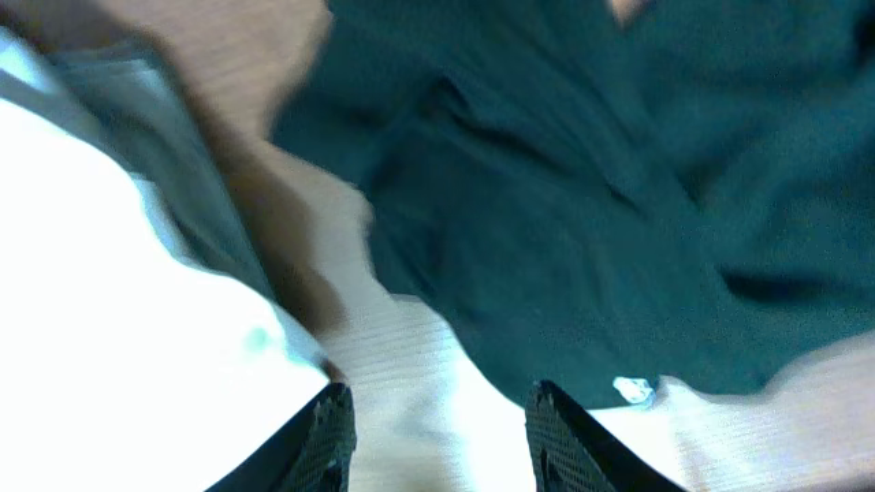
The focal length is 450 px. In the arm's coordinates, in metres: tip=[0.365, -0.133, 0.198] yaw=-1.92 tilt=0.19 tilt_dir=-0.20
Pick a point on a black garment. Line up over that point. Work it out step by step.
Black garment: at (611, 175)
Where the gripper would land: (448, 215)
Gap right in the picture ≈ 0.102 m
Gap up in the picture ≈ 0.027 m
Picture right, in the arm's axes = (cos(yaw), sin(yaw)) = (cos(-1.92), sin(-1.92)) = (-0.342, -0.940)
Picture up, in the arm's axes = (-sin(yaw), cos(yaw)) = (0.940, -0.342)
Move = gap right · picture right + gap up · picture up = 0.102 · (-0.342, -0.940) + 0.027 · (0.940, -0.342) = (-0.010, -0.105) m
Goal = tip + move = (0.365, -0.133) + (-0.010, -0.105) = (0.355, -0.238) m
Distance to move = √((-0.010)² + (-0.105)²) = 0.105 m
Lined up to begin with (within 0.02 m)? 0.105 ≥ 0.02, so no
